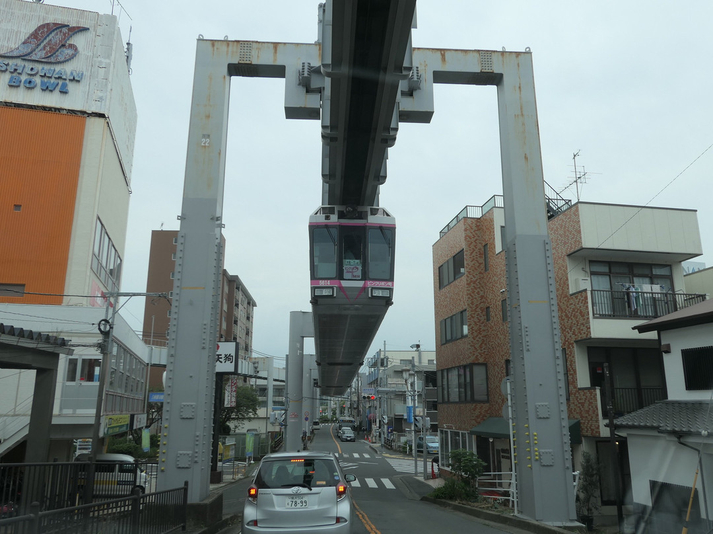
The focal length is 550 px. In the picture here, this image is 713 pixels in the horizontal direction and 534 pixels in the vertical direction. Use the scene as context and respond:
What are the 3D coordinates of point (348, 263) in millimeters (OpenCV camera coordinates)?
(-226, -108, 16359)

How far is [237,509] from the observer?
17375 millimetres

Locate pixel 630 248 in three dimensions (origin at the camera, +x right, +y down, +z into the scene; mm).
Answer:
(10007, -688, 20141)

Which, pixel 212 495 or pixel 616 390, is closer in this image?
pixel 212 495

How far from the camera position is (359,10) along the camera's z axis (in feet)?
23.2

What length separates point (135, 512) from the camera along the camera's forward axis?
25.9 ft

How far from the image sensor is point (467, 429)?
2572 cm

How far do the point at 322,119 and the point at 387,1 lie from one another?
11.7 ft

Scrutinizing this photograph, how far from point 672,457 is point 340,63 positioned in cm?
1279

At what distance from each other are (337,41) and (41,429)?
11.0 m

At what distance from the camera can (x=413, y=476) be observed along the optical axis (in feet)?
106

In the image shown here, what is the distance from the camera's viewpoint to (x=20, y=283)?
30.4m

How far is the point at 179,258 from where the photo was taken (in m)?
11.2

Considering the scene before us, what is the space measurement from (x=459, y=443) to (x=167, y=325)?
53.6 meters

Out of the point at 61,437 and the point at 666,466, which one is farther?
the point at 61,437

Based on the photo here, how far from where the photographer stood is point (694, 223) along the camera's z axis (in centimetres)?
2070

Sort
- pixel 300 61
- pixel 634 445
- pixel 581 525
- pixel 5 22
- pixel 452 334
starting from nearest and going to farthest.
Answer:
pixel 581 525 → pixel 300 61 → pixel 634 445 → pixel 452 334 → pixel 5 22

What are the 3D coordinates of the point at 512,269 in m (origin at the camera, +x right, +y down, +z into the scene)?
(3.35, 0.06, 11.82)

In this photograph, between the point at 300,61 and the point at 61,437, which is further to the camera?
the point at 61,437

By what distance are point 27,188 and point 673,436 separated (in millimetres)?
33375

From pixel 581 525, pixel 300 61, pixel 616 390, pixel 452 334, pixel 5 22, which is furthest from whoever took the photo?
pixel 5 22

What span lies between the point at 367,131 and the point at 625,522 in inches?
585

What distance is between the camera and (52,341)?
12.2 metres
